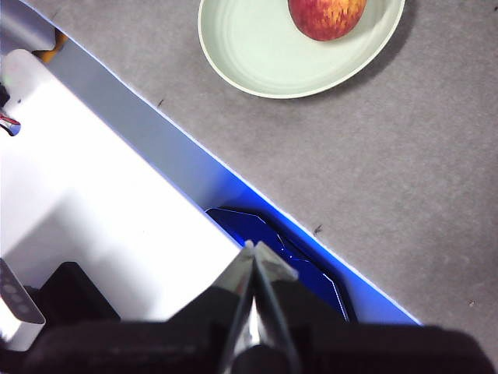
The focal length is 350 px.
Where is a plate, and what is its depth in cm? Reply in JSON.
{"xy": [253, 44], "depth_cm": 37.0}
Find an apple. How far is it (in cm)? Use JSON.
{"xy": [324, 19], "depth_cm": 30.1}
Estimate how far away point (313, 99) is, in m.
0.34
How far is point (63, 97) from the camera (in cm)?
43.2
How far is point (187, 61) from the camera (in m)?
0.39
